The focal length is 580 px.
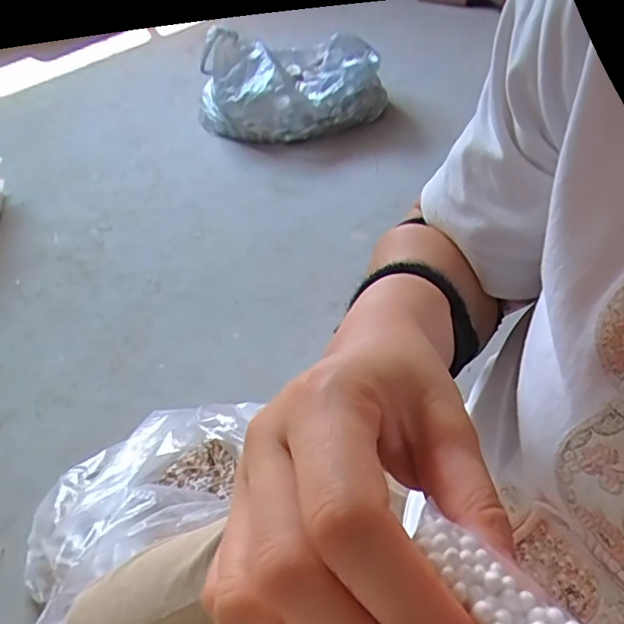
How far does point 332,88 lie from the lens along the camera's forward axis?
175.0 centimetres

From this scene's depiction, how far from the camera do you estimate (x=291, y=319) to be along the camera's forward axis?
4.660 feet

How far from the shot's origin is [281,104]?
1703mm

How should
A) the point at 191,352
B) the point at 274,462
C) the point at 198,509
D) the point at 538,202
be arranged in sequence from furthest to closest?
1. the point at 191,352
2. the point at 198,509
3. the point at 538,202
4. the point at 274,462

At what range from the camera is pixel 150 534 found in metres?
0.75

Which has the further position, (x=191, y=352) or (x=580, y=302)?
(x=191, y=352)

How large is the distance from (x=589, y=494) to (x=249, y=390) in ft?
3.55

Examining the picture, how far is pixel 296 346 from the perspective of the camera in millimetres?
1386

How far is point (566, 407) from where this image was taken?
227 millimetres

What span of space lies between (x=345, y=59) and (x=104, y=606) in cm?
162.4

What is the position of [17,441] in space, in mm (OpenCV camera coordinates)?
(-612, 270, 1212)

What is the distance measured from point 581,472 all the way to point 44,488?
1225 millimetres

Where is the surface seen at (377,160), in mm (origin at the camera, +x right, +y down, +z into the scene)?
(198, -456, 1758)

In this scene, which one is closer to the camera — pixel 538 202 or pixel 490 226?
pixel 538 202

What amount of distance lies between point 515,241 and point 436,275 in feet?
0.14

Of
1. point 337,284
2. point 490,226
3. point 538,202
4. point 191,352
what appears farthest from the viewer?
point 337,284

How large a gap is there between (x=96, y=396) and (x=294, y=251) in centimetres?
63.0

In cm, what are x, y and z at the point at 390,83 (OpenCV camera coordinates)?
(24.3, -70.7, 180.3)

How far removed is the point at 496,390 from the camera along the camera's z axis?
0.39 metres

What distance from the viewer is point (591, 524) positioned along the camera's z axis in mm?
224

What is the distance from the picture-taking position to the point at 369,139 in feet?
5.94

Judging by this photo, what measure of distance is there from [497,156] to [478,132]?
0.03 m

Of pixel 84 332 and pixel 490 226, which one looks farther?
pixel 84 332
